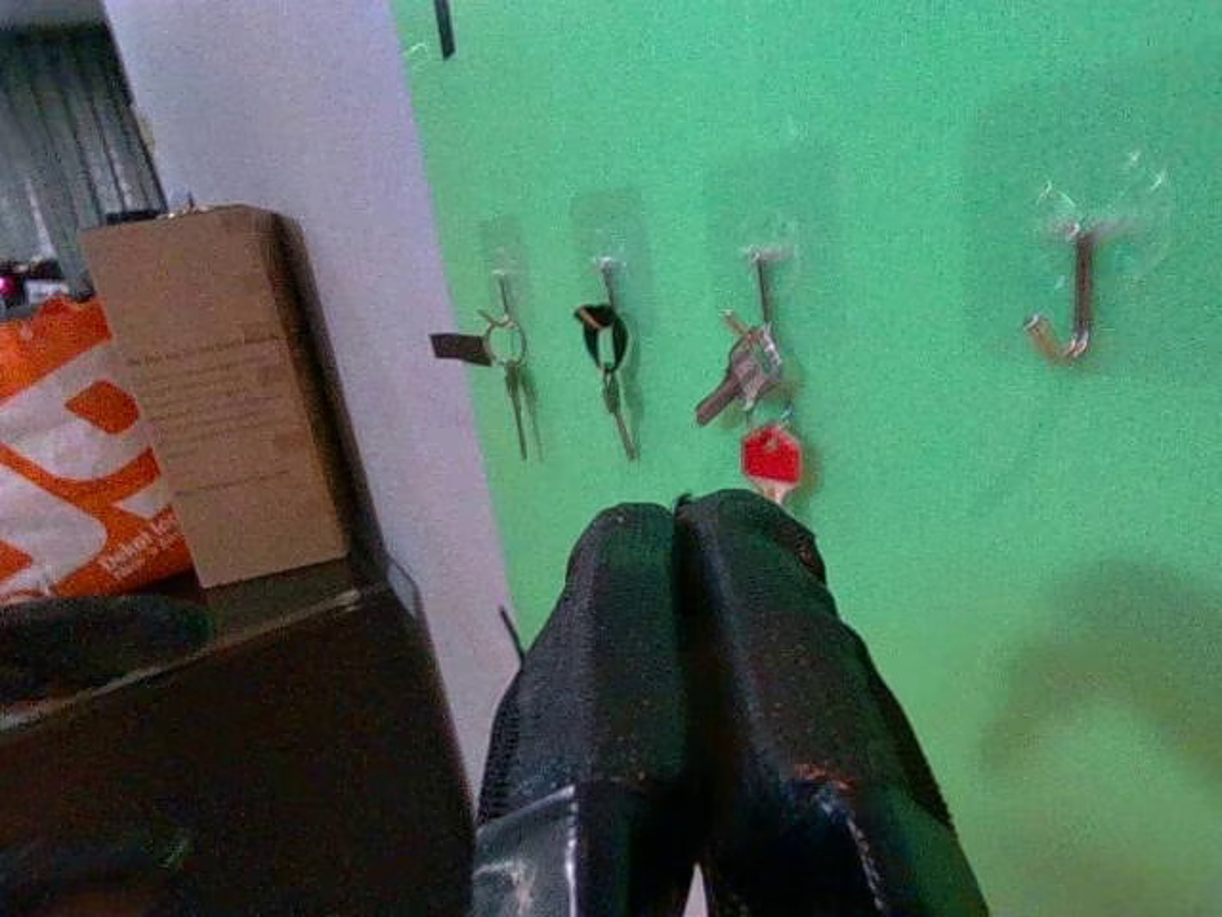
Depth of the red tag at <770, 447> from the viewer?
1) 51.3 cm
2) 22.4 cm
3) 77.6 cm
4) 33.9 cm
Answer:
2
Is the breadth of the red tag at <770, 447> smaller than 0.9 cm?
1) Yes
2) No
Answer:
2
